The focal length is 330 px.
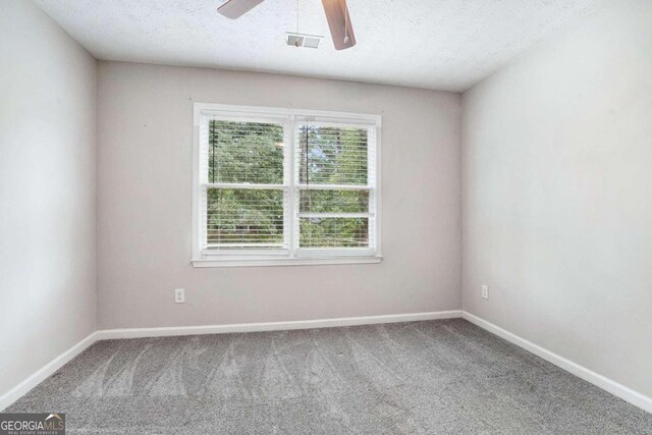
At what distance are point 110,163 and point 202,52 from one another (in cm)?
128

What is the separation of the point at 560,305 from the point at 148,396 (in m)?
2.92

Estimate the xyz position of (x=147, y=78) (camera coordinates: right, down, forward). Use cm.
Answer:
(-163, -127, 298)

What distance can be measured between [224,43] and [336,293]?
2.48m

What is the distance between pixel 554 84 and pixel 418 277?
2.10m

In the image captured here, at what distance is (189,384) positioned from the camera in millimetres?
2164

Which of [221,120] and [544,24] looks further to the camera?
[221,120]

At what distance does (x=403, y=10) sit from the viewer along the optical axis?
2.22m

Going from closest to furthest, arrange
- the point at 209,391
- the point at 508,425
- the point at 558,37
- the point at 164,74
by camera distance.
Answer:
the point at 508,425, the point at 209,391, the point at 558,37, the point at 164,74

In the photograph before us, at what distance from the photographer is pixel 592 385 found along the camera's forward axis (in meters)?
2.16

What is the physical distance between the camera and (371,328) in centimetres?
326

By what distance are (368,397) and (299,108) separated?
258 cm

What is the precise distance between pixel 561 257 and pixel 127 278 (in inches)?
142

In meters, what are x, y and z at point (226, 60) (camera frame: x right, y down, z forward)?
(-0.89, -1.41, 2.93)

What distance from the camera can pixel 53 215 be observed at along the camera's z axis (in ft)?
7.71

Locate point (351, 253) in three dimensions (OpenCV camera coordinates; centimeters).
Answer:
(27, 37, 340)

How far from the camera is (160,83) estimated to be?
3.01 meters

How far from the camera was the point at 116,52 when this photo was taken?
9.15 ft

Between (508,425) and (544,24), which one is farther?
(544,24)

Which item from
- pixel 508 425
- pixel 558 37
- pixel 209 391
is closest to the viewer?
pixel 508 425

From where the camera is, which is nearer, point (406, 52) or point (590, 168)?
point (590, 168)

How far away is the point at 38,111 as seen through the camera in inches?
86.1

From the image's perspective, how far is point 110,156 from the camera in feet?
9.61
